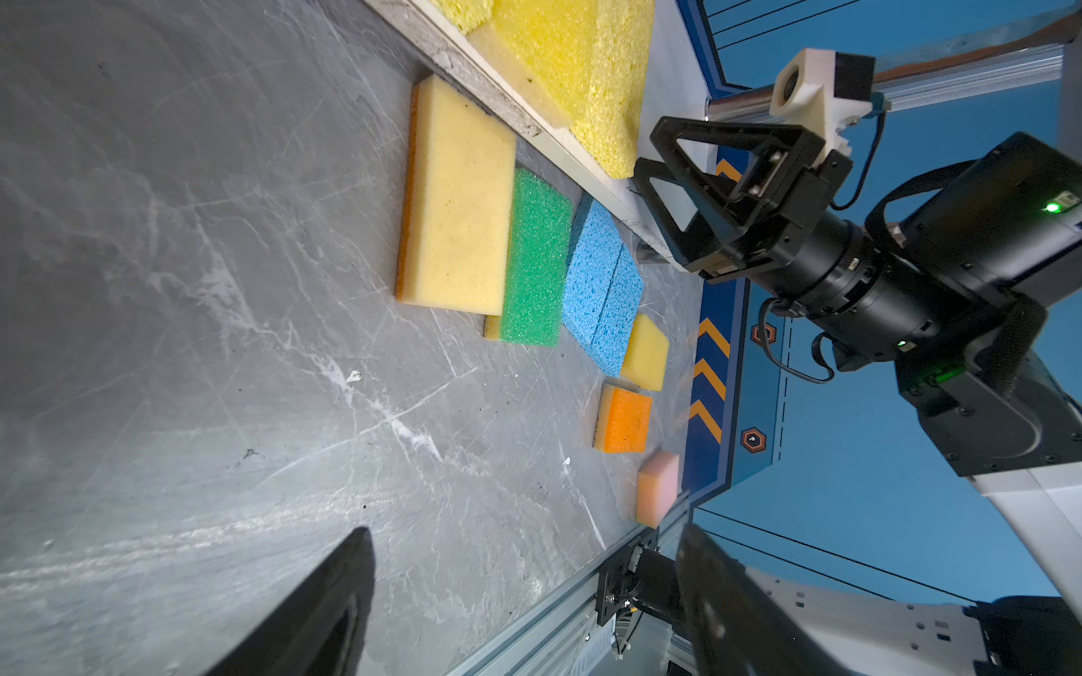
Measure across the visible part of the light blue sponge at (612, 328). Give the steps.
True size ~ 12.8 cm
Edge pixels: (600, 369), (633, 258)
Size in pixels = sqrt((633 - 600)**2 + (369 - 258)**2) = 116 px
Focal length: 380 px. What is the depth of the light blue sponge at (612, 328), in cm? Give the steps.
Depth = focal length * true size / size in pixels = 380 * 12.8 / 116 = 41.9 cm
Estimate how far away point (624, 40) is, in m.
0.241
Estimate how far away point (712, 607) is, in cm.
7.9
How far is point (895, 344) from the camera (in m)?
0.236
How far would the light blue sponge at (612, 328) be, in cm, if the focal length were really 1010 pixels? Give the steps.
Depth = focal length * true size / size in pixels = 1010 * 12.8 / 116 = 111.4 cm
